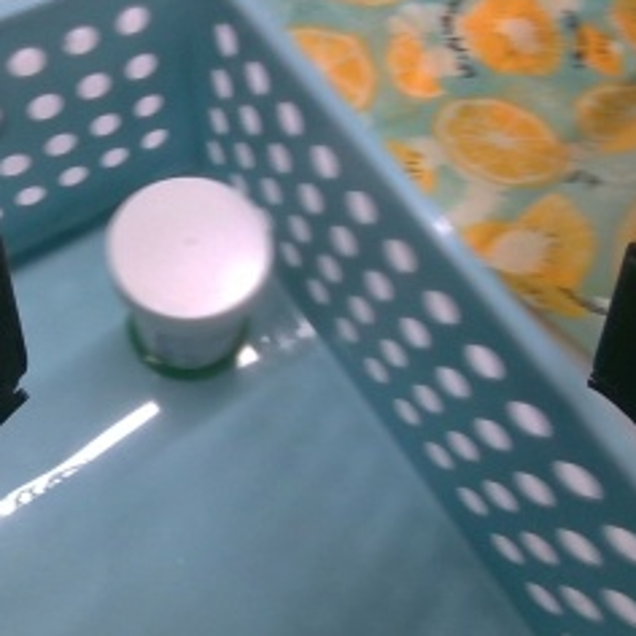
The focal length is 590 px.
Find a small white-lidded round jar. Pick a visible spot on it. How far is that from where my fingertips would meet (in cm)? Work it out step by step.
Where the fingertips would meet: pixel (295, 287), depth ~ 10.8 cm
Small white-lidded round jar: pixel (189, 270), depth ~ 14.5 cm
Forward = object depth - fingertip depth = 14.5 - 10.8 = 3.7 cm
Right of the fingertips ~ -2.4 cm
Down from the fingertips ~ -0.6 cm
Total distance = sqrt(forward**2 + right**2 + down**2) = sqrt(3.7**2 + (-2.4)**2 + (-0.6)**2) = 4.5 cm
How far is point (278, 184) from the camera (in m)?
0.171
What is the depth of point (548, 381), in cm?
11.6
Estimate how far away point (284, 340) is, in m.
0.198
